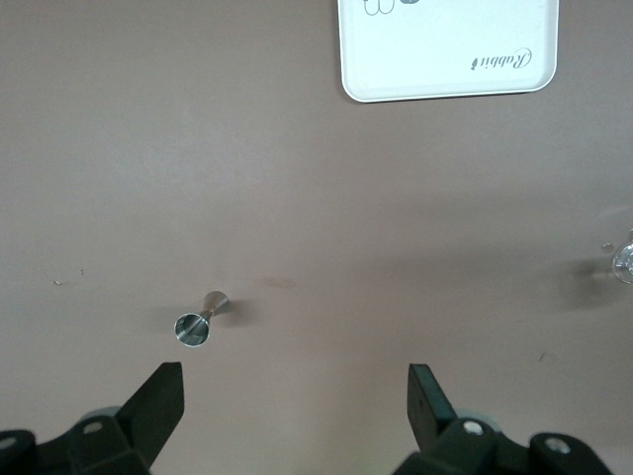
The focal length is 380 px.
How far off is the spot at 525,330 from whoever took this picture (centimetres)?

62.2 cm

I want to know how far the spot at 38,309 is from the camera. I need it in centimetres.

62.9 cm

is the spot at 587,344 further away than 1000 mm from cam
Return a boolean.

false

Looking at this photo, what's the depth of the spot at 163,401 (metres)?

0.133 m

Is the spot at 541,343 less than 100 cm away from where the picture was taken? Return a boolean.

true

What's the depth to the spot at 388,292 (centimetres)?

61.5 cm

